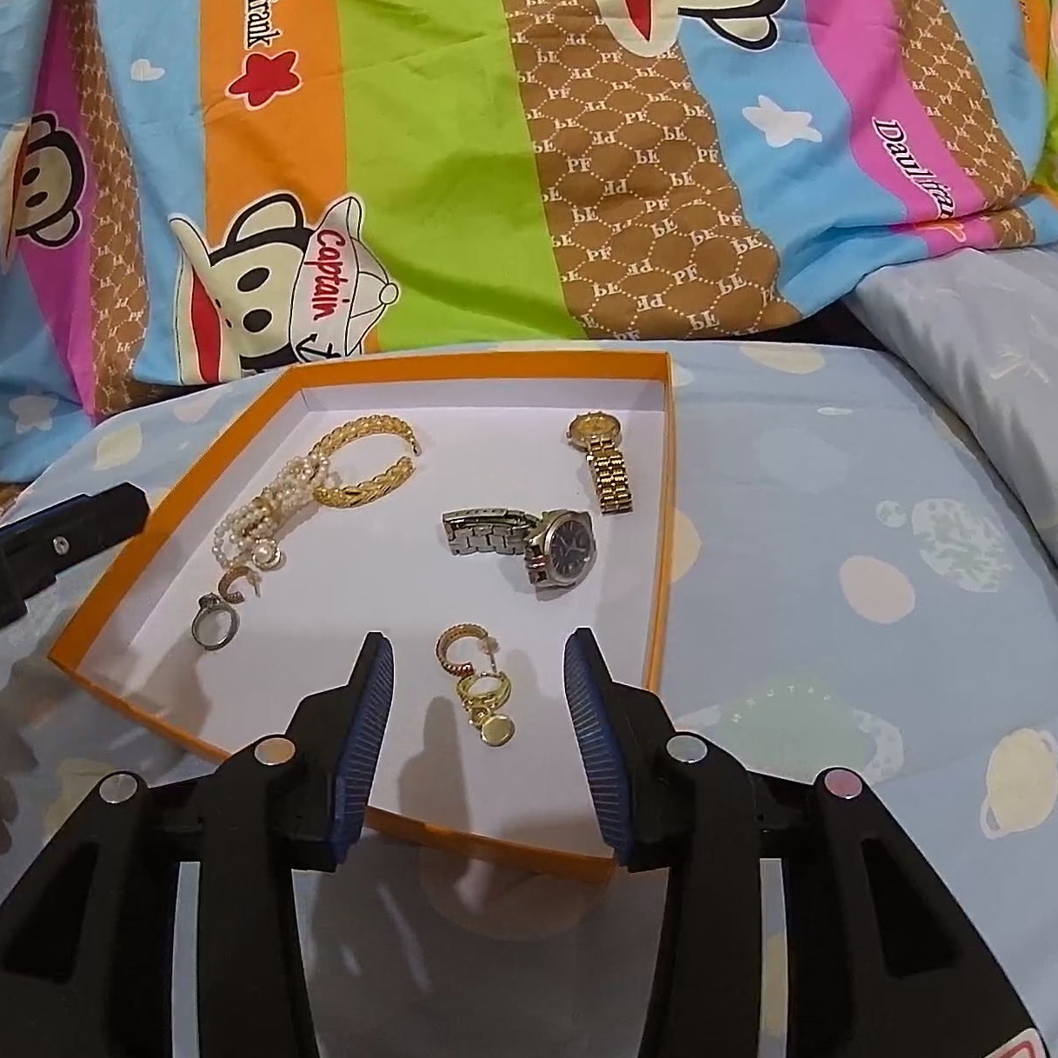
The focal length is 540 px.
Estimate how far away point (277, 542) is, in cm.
22.2
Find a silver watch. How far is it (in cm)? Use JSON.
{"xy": [554, 541], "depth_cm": 16.7}
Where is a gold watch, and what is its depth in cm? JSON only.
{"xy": [593, 431], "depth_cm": 22.4}
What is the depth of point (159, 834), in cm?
6.1
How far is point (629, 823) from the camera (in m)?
0.066
